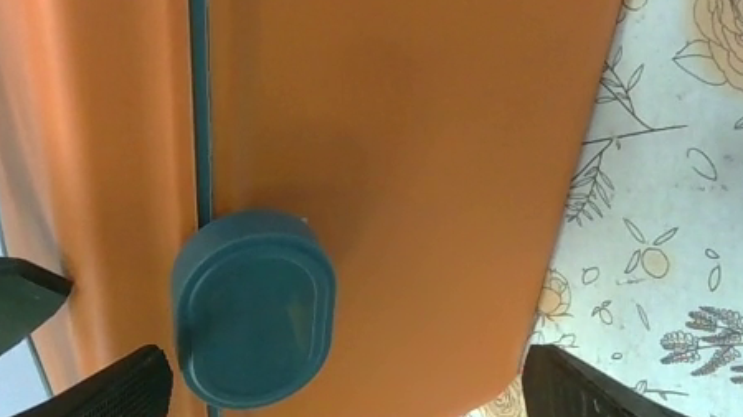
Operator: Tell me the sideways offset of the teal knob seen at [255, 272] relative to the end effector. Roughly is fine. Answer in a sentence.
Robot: The left-right offset of the teal knob seen at [255, 272] with respect to the end effector is 2cm left.
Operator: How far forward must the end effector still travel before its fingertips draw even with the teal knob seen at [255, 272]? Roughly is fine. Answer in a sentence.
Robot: The teal knob seen at [255, 272] lies ahead of the gripper tips, along the gripper axis, by 1cm.
